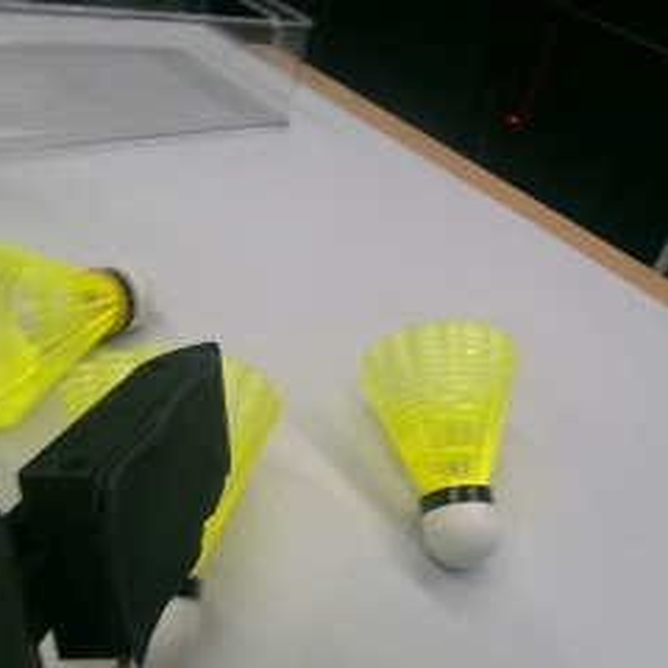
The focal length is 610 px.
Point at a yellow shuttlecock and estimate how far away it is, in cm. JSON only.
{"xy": [438, 368], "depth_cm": 21.9}
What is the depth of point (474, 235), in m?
0.423
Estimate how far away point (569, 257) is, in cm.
44.3
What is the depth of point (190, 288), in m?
0.285
